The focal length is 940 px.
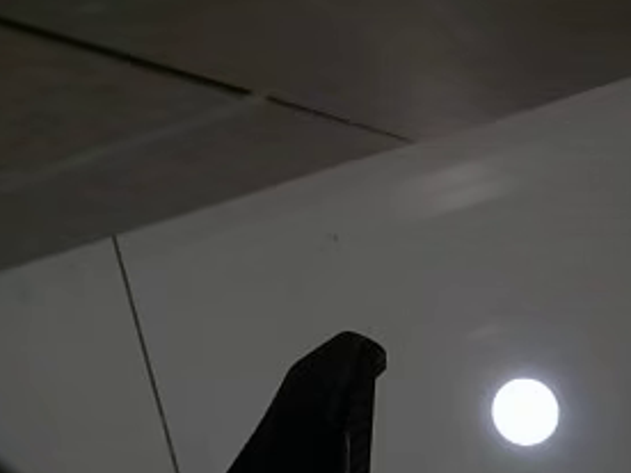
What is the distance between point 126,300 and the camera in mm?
741

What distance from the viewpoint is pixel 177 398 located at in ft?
2.396

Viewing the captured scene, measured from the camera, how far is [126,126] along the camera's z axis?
0.348 m

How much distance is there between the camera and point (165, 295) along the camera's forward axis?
72.7 centimetres

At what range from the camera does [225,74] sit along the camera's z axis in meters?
0.302

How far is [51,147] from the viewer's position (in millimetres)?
354

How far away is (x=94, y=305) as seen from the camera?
0.753 metres

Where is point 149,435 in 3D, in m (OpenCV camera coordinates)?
(-0.126, 0.154, 0.743)

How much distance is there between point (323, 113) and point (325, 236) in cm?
26.8

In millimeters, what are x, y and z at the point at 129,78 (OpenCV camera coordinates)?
(-54, -46, 283)

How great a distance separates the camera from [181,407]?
729mm

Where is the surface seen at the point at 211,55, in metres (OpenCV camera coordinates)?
(-0.029, -0.052, 0.276)

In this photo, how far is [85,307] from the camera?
0.756m
